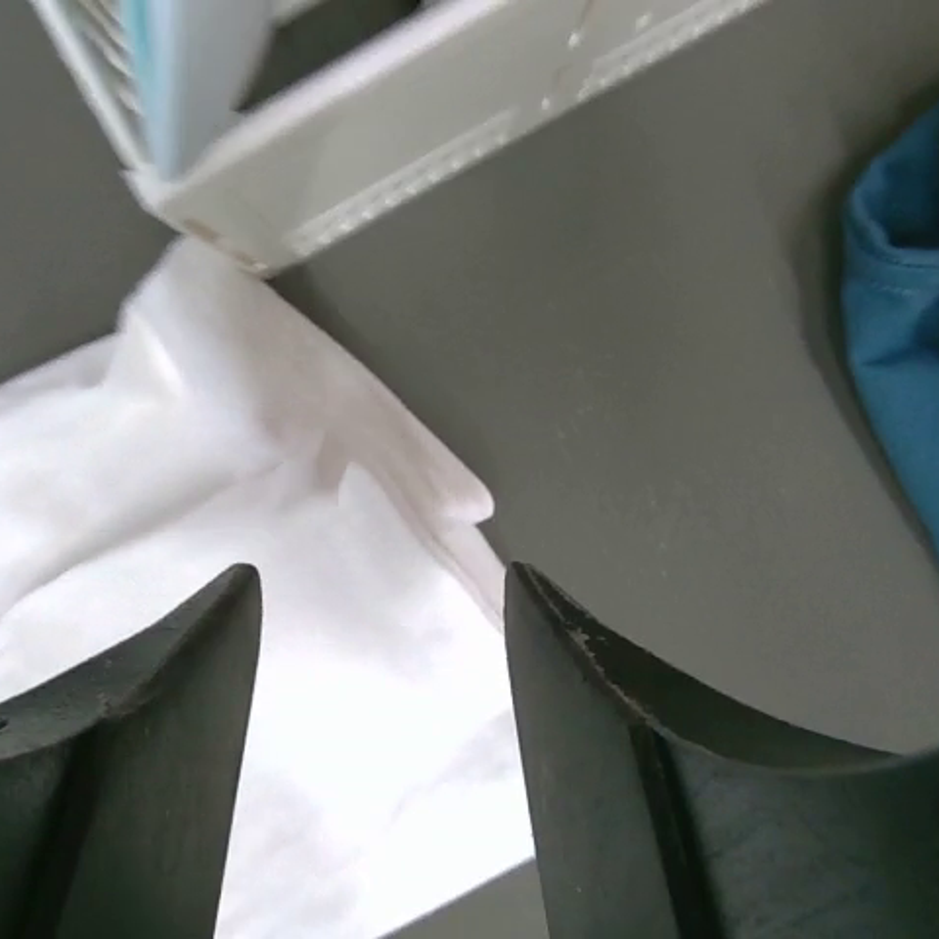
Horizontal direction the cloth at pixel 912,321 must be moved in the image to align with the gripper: left.
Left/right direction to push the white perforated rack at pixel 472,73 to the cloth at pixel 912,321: right.
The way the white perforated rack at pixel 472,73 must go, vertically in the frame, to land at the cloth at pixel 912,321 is down.
